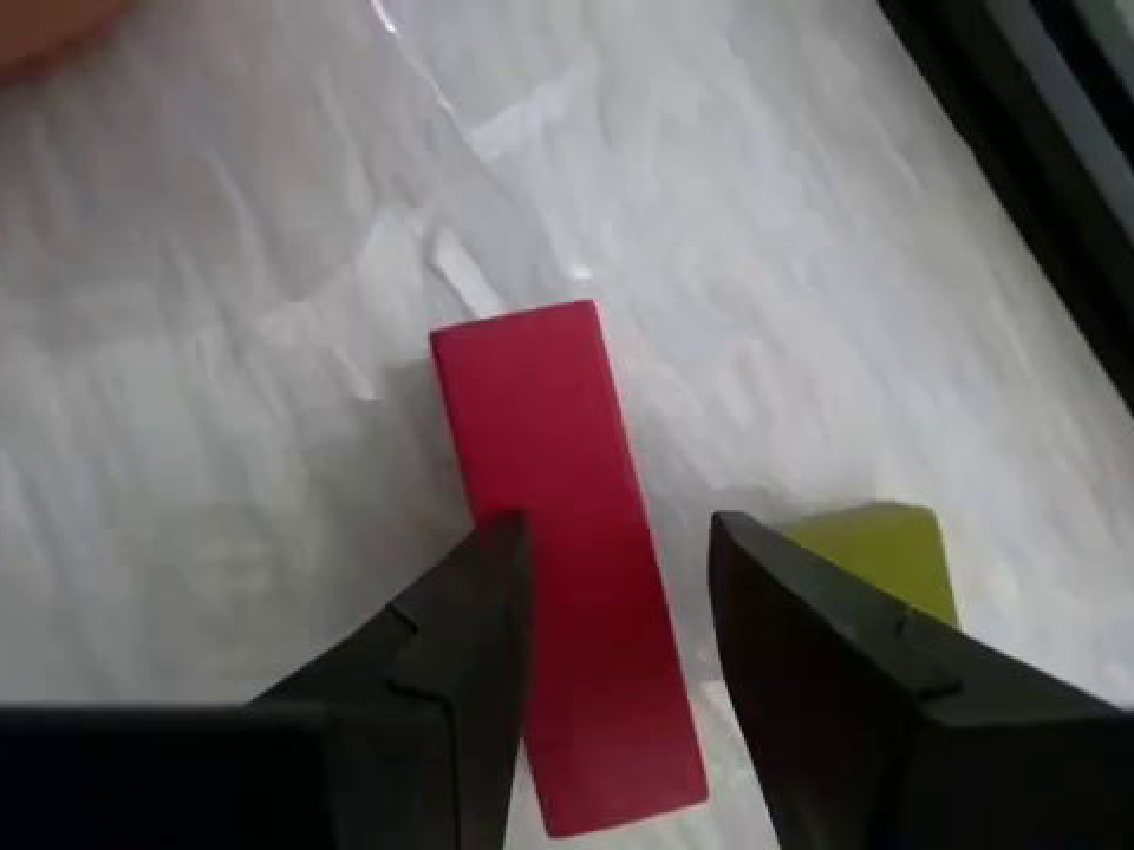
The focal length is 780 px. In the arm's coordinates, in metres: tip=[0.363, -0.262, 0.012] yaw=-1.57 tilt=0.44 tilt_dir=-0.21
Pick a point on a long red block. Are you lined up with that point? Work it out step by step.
Long red block: pixel (561, 506)
Spot straight below the gripper: (609, 557)
Offset right in the image ≈ -0.008 m
Offset up in the image ≈ 0.007 m
Image right, in the arm's axes = (cos(yaw), sin(yaw)) = (cos(-1.57), sin(-1.57)) = (0.001, -1.000)
Image up, in the arm's axes = (-sin(yaw), cos(yaw)) = (1.000, 0.001)
Move = offset right * image right + offset up * image up = -0.008 * (0.001, -1.000) + 0.007 * (1.000, 0.001) = (0.007, 0.008) m
Goal = tip + move = (0.363, -0.262) + (0.007, 0.008) = (0.370, -0.254) m
Distance to move = sqrt(0.007^2 + 0.008^2) = 0.011 m
Lined up (within 0.02 m)? 0.011 < 0.02, so yes
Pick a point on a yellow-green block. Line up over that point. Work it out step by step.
Yellow-green block: pixel (889, 560)
Spot straight below the gripper: (609, 557)
Offset right in the image ≈ 0.040 m
Offset up in the image ≈ -0.001 m
Image right, in the arm's axes = (cos(yaw), sin(yaw)) = (cos(-1.57), sin(-1.57)) = (0.001, -1.000)
Image up, in the arm's axes = (-sin(yaw), cos(yaw)) = (1.000, 0.001)
Move = offset right * image right + offset up * image up = 0.040 * (0.001, -1.000) + (-0.001) * (1.000, 0.001) = (-0.001, -0.040) m
Goal = tip + move = (0.363, -0.262) + (-0.001, -0.040) = (0.362, -0.302) m
Distance to move = sqrt((-0.001)^2 + (-0.040)^2) = 0.040 m
Lined up before the move (within 0.02 m)? 0.040 >= 0.02, so no
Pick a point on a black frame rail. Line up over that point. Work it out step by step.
Black frame rail: pixel (1104, 190)
Spot straight below the gripper: (609, 557)
Offset right in the image ≈ 0.080 m
Offset up in the image ≈ 0.057 m
Image right, in the arm's axes = (cos(yaw), sin(yaw)) = (cos(-1.57), sin(-1.57)) = (0.001, -1.000)
Image up, in the arm's axes = (-sin(yaw), cos(yaw)) = (1.000, 0.001)
Move = offset right * image right + offset up * image up = 0.080 * (0.001, -1.000) + 0.057 * (1.000, 0.001) = (0.057, -0.080) m
Goal = tip + move = (0.363, -0.262) + (0.057, -0.080) = (0.420, -0.342) m
Distance to move = sqrt(0.057^2 + (-0.080)^2) = 0.098 m
Lined up before the move (within 0.02 m)? 0.098 >= 0.02, so no
